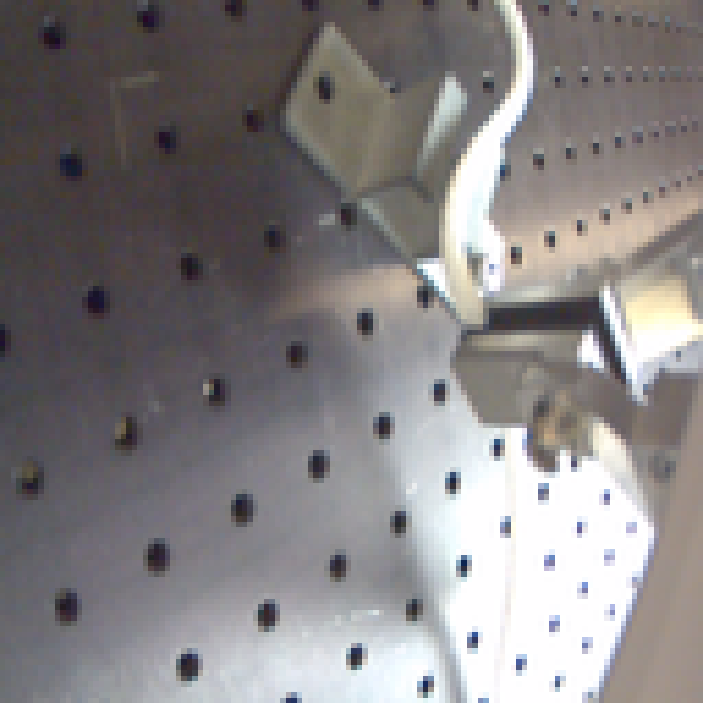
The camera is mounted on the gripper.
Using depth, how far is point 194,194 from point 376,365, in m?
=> approx 0.066 m
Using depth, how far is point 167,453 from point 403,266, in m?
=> approx 0.084 m
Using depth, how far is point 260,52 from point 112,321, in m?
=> approx 0.067 m
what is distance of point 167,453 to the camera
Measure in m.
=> Roughly 0.135 m from the viewpoint.
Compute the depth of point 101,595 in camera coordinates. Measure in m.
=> I'd say 0.125 m.
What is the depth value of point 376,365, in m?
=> Estimated at 0.172 m.
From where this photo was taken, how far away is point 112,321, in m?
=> That's 0.126 m.
